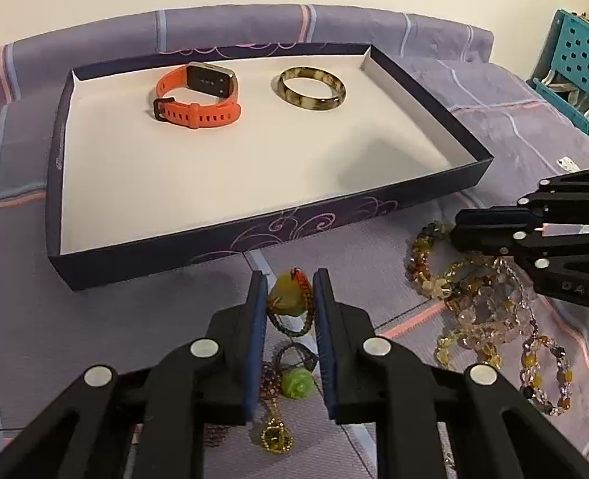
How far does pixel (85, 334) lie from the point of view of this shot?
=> Pixel (85, 334) sits about 143 millimeters away.
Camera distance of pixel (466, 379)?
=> 70 millimeters.
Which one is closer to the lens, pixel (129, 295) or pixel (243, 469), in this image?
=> Pixel (243, 469) is closer.
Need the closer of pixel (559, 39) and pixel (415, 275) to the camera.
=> Closer: pixel (415, 275)
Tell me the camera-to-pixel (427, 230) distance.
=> Looks like 216 millimeters.
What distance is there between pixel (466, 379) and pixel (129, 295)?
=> Approximately 152 millimeters.
